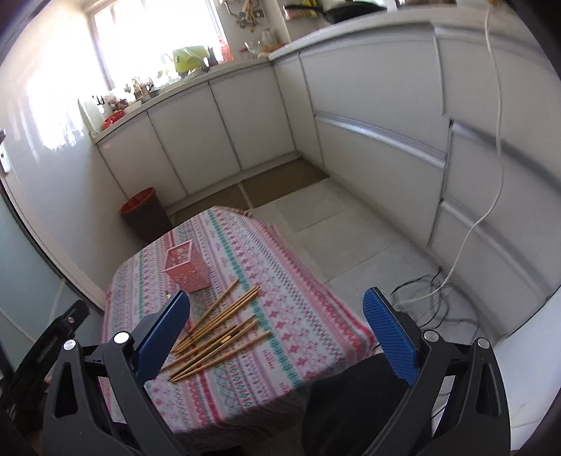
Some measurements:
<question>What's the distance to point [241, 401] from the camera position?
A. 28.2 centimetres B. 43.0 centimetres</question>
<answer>A</answer>
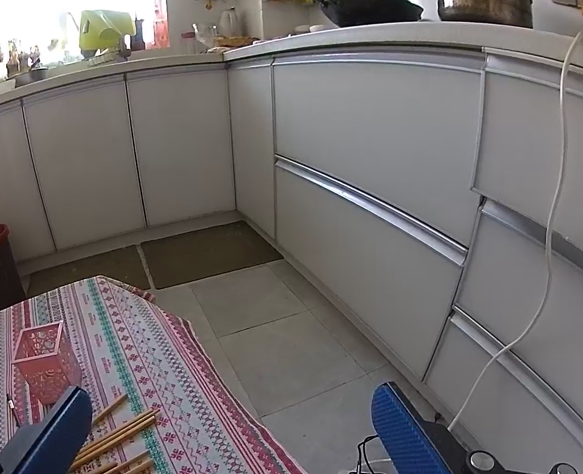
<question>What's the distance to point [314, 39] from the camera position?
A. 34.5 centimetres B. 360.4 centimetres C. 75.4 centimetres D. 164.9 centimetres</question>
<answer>C</answer>
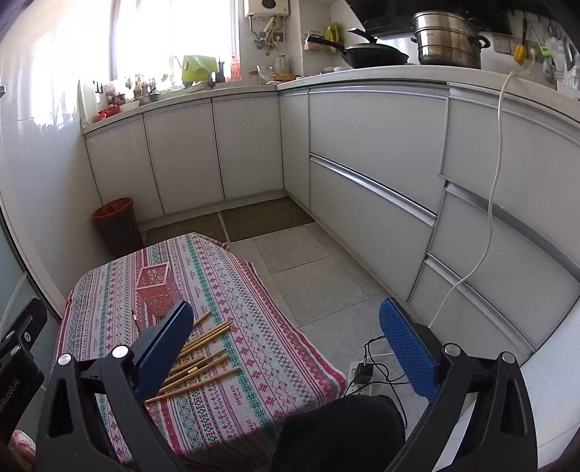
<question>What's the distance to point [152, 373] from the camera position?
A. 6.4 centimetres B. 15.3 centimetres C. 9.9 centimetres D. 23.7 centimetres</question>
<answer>A</answer>
